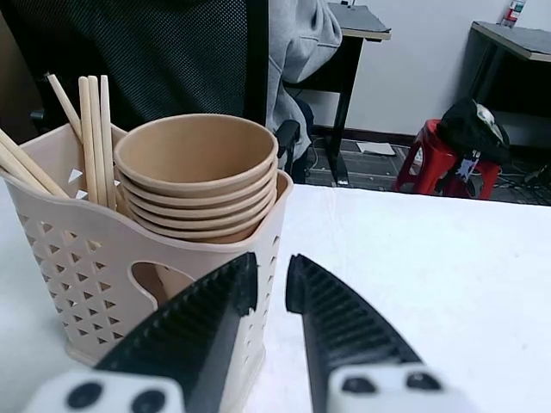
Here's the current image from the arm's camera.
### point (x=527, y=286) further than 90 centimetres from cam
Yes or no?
no

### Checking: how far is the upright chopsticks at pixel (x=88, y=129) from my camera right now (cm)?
23.3 centimetres

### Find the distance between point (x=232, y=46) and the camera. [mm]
614 millimetres

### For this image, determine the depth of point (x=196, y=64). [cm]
65.1 centimetres

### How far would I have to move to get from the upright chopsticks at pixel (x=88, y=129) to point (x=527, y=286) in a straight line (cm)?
43.6 centimetres

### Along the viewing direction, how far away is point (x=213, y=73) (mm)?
658 millimetres

